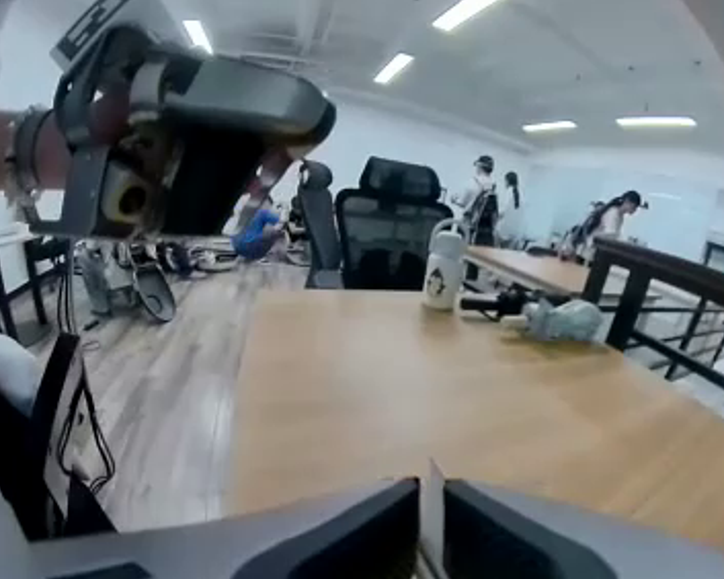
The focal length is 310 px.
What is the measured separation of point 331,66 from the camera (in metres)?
4.783

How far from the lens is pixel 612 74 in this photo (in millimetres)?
3212

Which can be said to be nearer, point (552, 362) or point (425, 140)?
point (552, 362)

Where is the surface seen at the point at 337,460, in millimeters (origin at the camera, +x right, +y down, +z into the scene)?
(-31, 174, 290)

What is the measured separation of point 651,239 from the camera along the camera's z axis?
3569mm

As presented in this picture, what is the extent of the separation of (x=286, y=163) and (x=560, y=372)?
55.5 centimetres

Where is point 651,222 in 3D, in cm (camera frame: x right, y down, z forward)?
(455.4, -124.0, 358.0)

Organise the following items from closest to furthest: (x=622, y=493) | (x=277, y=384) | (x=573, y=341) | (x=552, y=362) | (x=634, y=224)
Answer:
1. (x=622, y=493)
2. (x=277, y=384)
3. (x=552, y=362)
4. (x=573, y=341)
5. (x=634, y=224)

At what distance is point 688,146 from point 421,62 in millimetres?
4760

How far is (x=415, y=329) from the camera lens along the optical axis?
0.623 m

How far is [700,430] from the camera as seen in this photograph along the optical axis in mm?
288

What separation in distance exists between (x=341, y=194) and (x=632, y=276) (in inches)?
43.35

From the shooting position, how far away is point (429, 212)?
1.361m

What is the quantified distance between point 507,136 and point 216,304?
6273 millimetres

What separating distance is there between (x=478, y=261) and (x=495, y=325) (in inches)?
47.13

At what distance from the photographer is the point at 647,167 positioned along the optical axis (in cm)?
364.7

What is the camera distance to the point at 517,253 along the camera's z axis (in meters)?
2.094

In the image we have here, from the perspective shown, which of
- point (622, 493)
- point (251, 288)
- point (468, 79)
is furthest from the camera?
point (468, 79)

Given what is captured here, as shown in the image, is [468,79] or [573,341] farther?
[468,79]

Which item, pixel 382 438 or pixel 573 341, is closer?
pixel 382 438

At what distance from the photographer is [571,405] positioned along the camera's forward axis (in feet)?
1.248

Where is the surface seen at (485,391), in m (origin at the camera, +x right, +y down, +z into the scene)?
(0.183, 0.154, 0.421)

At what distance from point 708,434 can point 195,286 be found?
363.5 cm
